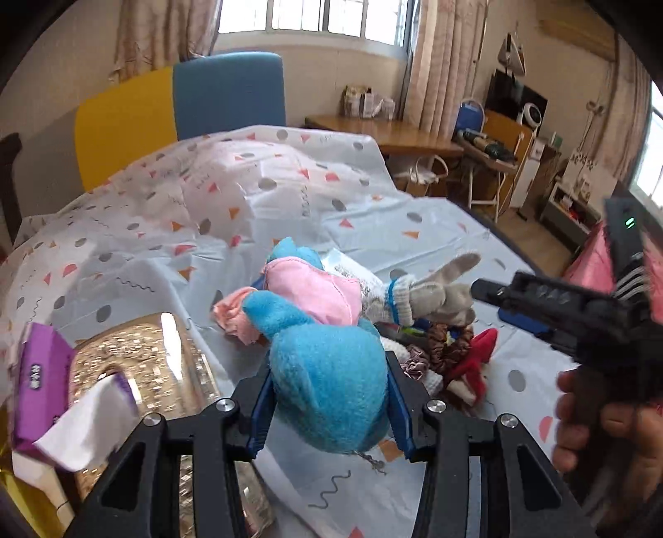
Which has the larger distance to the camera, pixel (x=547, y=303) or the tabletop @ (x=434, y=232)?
the tabletop @ (x=434, y=232)
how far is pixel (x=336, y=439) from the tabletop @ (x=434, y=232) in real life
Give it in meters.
0.426 m
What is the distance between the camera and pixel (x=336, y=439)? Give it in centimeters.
8.3 cm
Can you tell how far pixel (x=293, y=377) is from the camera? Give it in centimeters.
8.9 cm
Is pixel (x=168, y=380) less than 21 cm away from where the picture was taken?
yes
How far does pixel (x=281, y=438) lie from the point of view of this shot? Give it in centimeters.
19.9 cm
